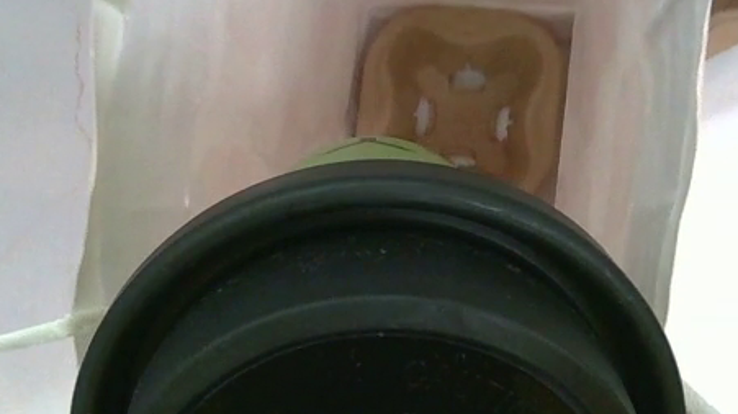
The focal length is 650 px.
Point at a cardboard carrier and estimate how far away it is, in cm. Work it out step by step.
Location: (467, 100)
Edge pixels: (367, 49), (561, 114)
Size in the image = sqrt((561 - 367)^2 + (114 - 49)^2) = 205 px
True size ≈ 11.2 cm
Distance from the camera = focal length * true size / size in the image = 650 * 11.2 / 205 = 35.5 cm
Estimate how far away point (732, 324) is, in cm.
35.7
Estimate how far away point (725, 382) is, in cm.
35.8
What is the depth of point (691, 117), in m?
0.132
